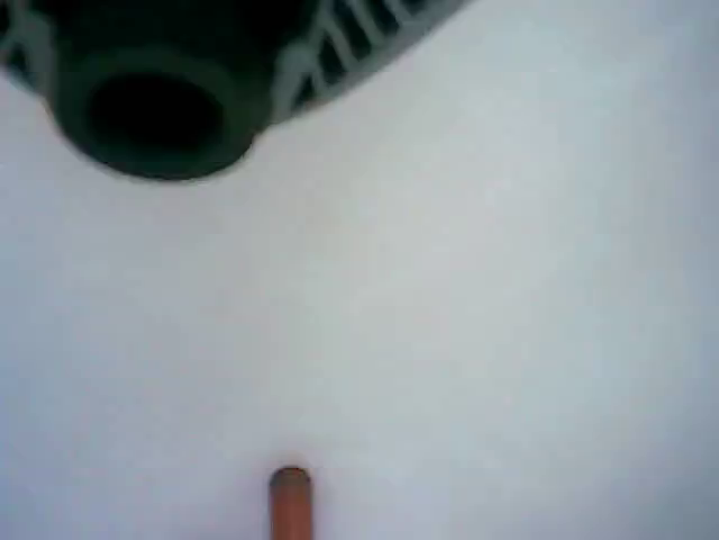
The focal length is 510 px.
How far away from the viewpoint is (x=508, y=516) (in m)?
0.189

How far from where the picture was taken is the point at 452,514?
0.190 meters

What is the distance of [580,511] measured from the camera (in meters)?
0.190

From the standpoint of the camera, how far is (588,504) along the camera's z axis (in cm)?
19.1
